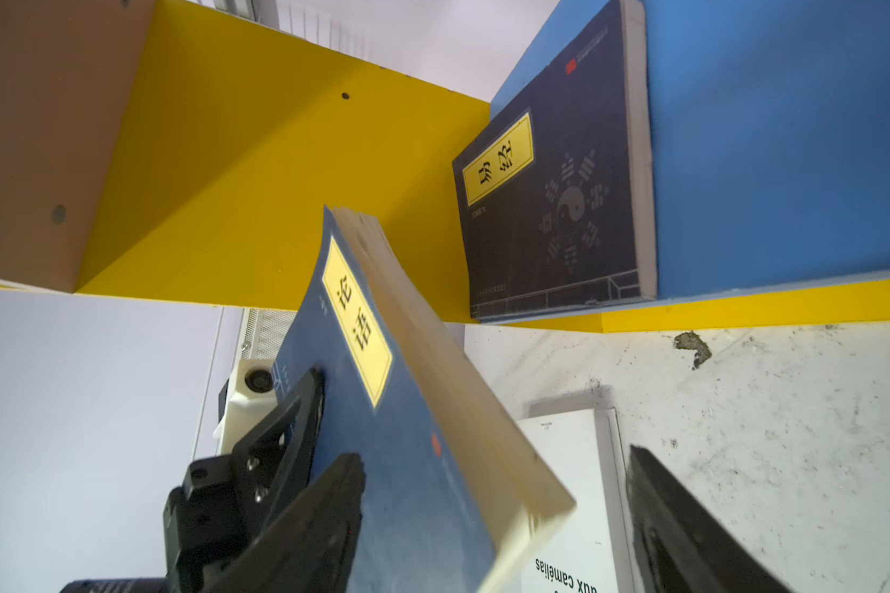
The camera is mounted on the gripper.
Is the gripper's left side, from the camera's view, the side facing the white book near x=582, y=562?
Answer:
No
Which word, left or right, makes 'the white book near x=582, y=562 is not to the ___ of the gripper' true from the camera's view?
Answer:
Left
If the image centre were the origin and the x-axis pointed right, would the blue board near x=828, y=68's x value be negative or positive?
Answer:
Positive
